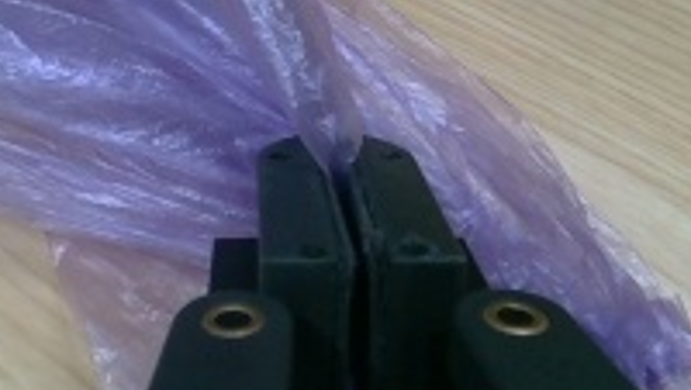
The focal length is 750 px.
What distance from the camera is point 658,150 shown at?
139 mm

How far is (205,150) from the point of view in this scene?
0.11 m

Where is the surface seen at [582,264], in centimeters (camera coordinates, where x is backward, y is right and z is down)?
(-10.5, 3.1, 0.9)

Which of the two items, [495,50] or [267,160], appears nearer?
[267,160]

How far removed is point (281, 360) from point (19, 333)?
6.6 cm

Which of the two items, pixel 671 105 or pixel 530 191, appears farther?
pixel 671 105

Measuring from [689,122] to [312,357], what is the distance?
0.10 m

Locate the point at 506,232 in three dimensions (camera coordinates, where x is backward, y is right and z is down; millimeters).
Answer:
(-107, 22, 5)

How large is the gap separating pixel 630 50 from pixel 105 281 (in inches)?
4.25

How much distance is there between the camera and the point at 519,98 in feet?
0.46

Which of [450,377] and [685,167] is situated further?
[685,167]

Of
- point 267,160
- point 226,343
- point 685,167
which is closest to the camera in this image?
point 226,343

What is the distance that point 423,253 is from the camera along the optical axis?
0.260ft

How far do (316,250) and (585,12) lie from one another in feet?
0.33

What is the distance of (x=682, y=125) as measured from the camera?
0.14 m

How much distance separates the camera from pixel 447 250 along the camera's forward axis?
7.8 cm

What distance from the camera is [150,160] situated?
0.351ft

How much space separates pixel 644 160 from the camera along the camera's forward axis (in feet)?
0.45

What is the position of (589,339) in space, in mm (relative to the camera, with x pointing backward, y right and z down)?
(-70, 21, 13)

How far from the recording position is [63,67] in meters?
0.11

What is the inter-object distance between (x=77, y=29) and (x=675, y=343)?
9.9cm

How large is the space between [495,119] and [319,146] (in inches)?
1.31

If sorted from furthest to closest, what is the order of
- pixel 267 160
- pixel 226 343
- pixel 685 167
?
pixel 685 167
pixel 267 160
pixel 226 343
